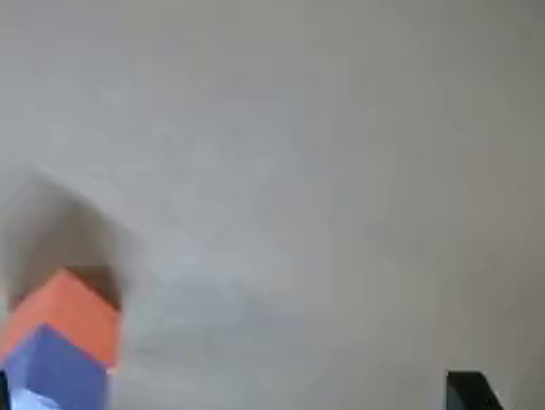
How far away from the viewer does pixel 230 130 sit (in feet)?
1.636

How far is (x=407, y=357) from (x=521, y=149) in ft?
0.641

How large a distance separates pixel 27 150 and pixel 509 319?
1.296ft

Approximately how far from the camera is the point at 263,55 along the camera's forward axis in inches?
18.73

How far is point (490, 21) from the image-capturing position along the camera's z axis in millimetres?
482

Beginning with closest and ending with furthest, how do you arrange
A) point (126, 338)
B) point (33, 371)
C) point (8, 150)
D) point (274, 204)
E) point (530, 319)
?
point (33, 371) → point (8, 150) → point (274, 204) → point (126, 338) → point (530, 319)

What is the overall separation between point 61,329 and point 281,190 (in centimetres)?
17.4

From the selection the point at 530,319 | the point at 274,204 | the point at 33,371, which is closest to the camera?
the point at 33,371

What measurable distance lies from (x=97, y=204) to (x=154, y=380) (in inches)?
6.31

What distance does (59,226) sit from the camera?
20.42 inches

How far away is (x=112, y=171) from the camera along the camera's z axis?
0.503 metres

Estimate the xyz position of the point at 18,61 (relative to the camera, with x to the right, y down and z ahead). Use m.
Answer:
(-0.161, -0.091, 0.459)

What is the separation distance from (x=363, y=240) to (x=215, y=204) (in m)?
0.115

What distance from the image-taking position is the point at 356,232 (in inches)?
21.60

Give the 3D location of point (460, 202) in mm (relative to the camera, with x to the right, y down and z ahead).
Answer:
(139, -3, 547)

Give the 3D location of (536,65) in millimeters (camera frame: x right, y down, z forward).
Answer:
(183, -97, 501)

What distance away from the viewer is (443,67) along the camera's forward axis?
0.494 m

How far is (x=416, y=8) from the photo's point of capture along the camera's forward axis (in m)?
0.472

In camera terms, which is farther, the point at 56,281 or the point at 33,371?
the point at 56,281

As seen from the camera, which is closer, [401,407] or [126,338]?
[126,338]

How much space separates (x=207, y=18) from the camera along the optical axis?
0.460 m

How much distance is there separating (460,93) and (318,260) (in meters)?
0.161

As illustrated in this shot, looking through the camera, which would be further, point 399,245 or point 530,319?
point 530,319
